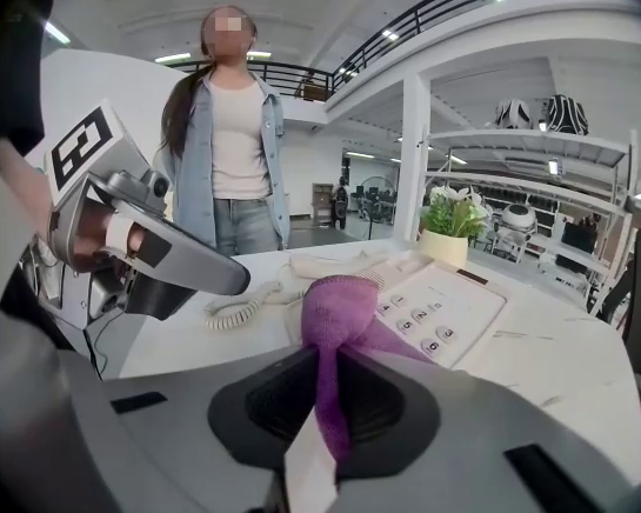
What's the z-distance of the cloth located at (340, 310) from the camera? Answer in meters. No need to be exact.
0.11
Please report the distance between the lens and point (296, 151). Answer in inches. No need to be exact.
178
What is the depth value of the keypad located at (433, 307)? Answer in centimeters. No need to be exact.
15
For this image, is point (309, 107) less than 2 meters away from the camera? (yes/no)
no
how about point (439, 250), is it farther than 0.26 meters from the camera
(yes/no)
yes
